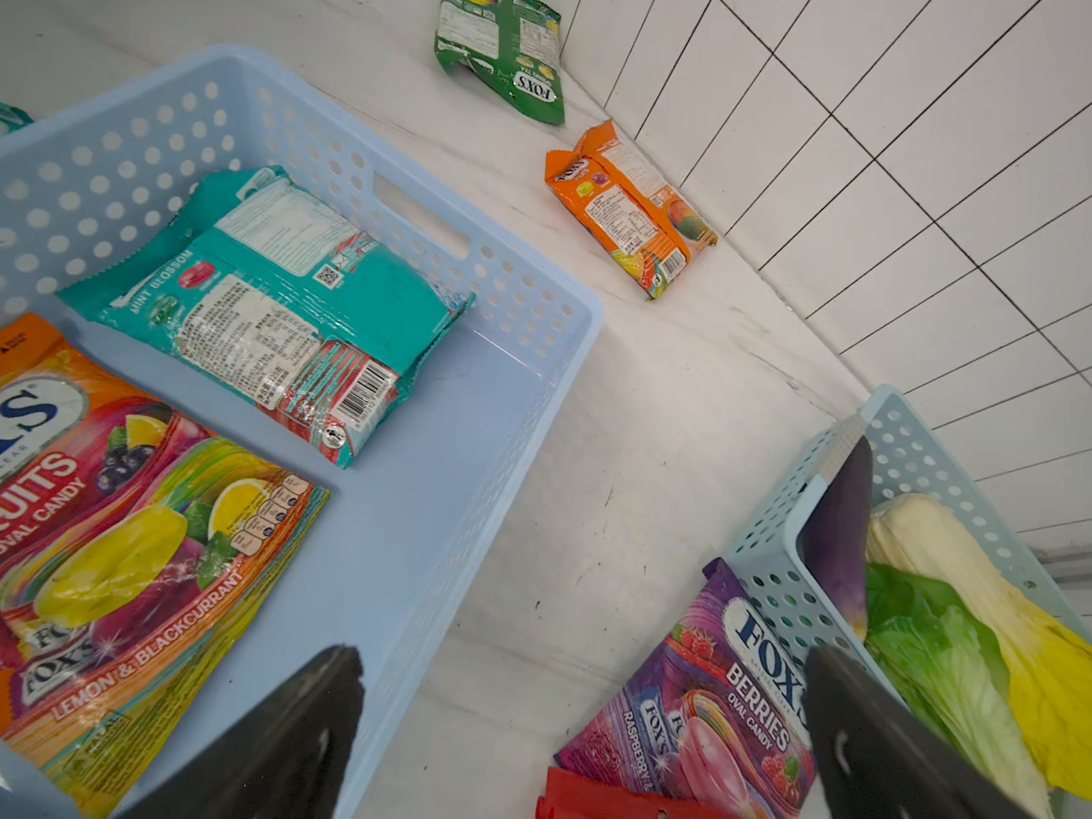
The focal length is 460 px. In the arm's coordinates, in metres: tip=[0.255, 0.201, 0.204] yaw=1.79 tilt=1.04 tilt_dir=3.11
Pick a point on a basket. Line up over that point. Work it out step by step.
Basket: pixel (61, 197)
Going straight down, the gripper lands at: (442, 682)
Gap right in the image ≈ -0.212 m
Gap up in the image ≈ 0.178 m
Image right, in the arm's axes = (cos(yaw), sin(yaw)) = (cos(1.79), sin(1.79)) = (-0.217, 0.976)
Image up, in the arm's axes = (-sin(yaw), cos(yaw)) = (-0.976, -0.217)
Move = gap right · image right + gap up · image up = -0.212 · (-0.217, 0.976) + 0.178 · (-0.976, -0.217) = (-0.128, -0.246) m
Target = tip + move = (0.255, 0.201) + (-0.128, -0.246) = (0.127, -0.045) m
Length of the move = √((-0.128)² + (-0.246)²) = 0.277 m
Lined up to begin with (within 0.02 m)? 0.277 ≥ 0.02, so no
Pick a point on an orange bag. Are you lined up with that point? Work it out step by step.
Orange bag: pixel (607, 183)
Going straight down, the gripper lands at: (442, 682)
Gap right in the image ≈ 0.084 m
Gap up in the image ≈ 0.387 m
Image right, in the arm's axes = (cos(yaw), sin(yaw)) = (cos(1.79), sin(1.79)) = (-0.217, 0.976)
Image up, in the arm's axes = (-sin(yaw), cos(yaw)) = (-0.976, -0.217)
Move = gap right · image right + gap up · image up = 0.084 · (-0.217, 0.976) + 0.387 · (-0.976, -0.217) = (-0.396, -0.002) m
Target = tip + move = (0.255, 0.201) + (-0.396, -0.002) = (-0.141, 0.199) m
Length of the move = √((-0.396)² + (-0.002)²) = 0.396 m
Lined up (within 0.02 m)? 0.396 ≥ 0.02, so no
